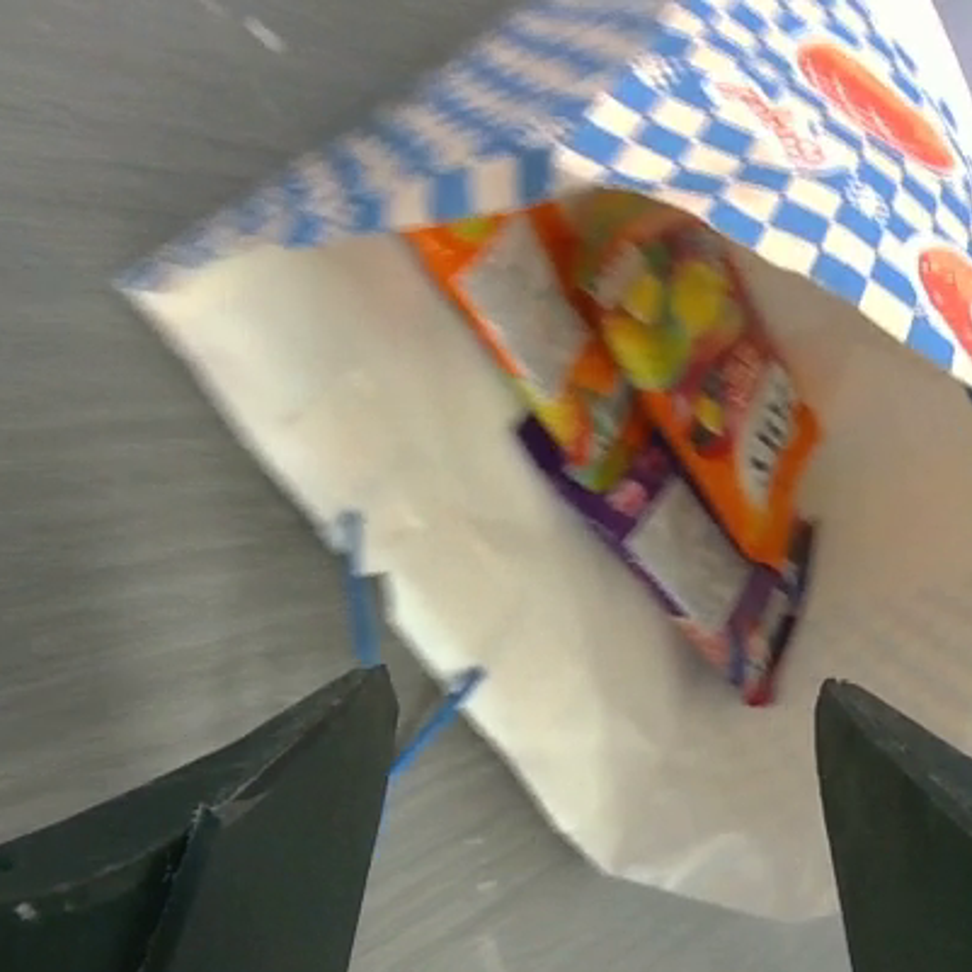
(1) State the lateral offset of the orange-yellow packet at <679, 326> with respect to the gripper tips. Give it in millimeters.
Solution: right: 31 millimeters
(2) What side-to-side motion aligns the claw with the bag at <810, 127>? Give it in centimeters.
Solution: right: 4.9 centimeters
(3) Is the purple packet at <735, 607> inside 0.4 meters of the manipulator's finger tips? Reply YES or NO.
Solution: YES
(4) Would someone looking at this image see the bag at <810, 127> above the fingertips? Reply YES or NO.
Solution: YES
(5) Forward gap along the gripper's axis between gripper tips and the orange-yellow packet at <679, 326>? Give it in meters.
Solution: approximately 0.288 meters
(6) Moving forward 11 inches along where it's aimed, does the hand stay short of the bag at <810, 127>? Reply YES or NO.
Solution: NO
